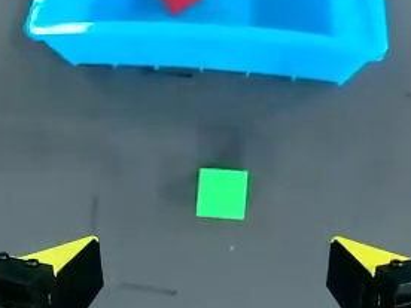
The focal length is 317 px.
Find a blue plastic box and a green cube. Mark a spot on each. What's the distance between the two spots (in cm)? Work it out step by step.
Blue plastic box: pixel (213, 48), depth: about 18.6 cm
Green cube: pixel (220, 194), depth: about 19.0 cm
Gap across the image: about 8.9 cm
Depth gap = 19.0 - 18.6 = 0.4 cm
Straight-line distance = sqrt(gap across the image^2 + depth gap^2) = sqrt(8.9^2 + 0.4^2) = 8.9 cm
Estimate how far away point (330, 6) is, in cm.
24.1
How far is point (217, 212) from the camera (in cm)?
18.8
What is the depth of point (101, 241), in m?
0.210
